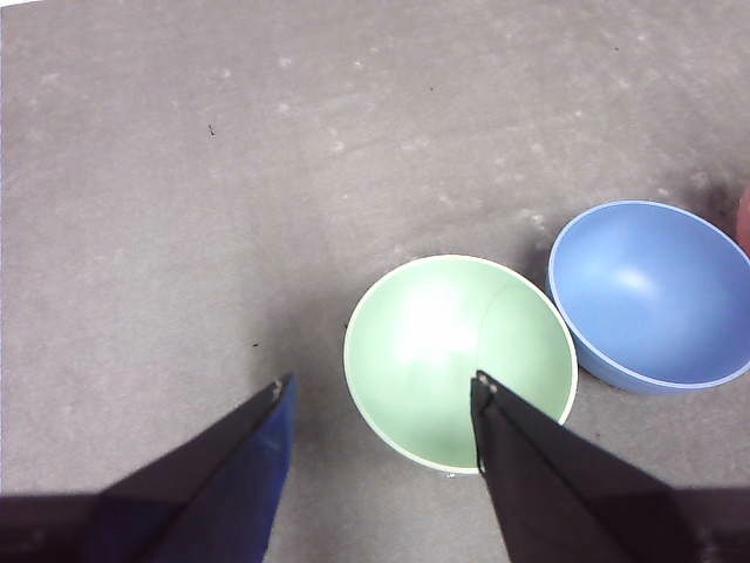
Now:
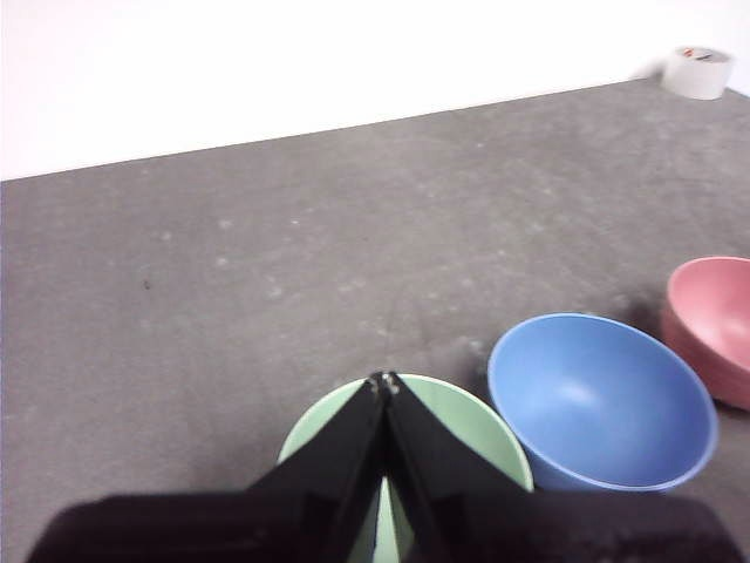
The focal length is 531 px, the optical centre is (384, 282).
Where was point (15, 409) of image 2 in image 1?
[105, 251]
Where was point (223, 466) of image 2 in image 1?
[293, 318]
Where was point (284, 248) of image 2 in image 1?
[346, 95]
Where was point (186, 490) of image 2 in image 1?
[263, 336]
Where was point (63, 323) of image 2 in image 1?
[136, 166]
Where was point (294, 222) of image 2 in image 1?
[357, 63]
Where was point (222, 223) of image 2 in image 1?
[281, 61]
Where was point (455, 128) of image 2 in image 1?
out of view
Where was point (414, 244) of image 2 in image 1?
[484, 98]
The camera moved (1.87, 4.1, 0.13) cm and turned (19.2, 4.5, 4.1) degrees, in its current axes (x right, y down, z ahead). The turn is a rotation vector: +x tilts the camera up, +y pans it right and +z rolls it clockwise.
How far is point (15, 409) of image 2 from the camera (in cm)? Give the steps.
In image 1: (105, 251)
Lens distortion: small
Without the rotation = (105, 251) rotated by (-19.2, -4.5, -4.1) degrees = (40, 460)
Disparity in y = 460 − 409 = 51 px
Pixels from centre = 460 − 282 = 178 px
Depth = (focal length × move down − pixels from centre × move ahead) ÷ disparity = (531 × 4.1 − 178 × 0.13) ÷ 51 = (2177.1 − 23.14) ÷ 51 = 2153.96 ÷ 51 = 42.2 cm
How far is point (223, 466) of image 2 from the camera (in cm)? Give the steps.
In image 1: (293, 318)
Lens distortion: small
Without the rotation = (293, 318) rotated by (-19.2, -4.5, -4.1) degrees = (249, 520)
Disparity in y = 520 − 466 = 54 px
Pixels from centre = 520 − 282 = 238 px
Depth = (focal length × move down − pixels from centre × move ahead) ÷ disparity = (531 × 4.1 − 238 × 0.13) ÷ 54 = (2177.1 − 30.94) ÷ 54 = 2146.16 ÷ 54 = 39.7 cm
